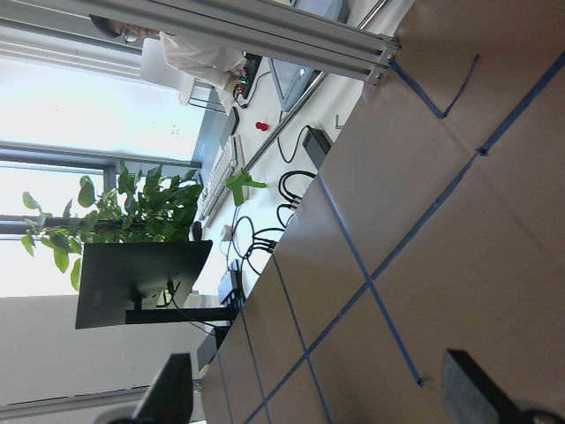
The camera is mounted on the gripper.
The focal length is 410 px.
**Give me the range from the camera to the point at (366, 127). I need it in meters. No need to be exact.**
Approximately 0.64 m.

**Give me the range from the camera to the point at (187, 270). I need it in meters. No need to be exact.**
Approximately 1.15 m.

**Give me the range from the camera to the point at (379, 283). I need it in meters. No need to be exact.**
Approximately 0.60 m.

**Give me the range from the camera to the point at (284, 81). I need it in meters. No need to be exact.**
Approximately 1.01 m.

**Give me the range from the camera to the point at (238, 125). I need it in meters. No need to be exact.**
Approximately 1.34 m.

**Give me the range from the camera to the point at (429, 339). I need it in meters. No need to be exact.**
Approximately 0.51 m.

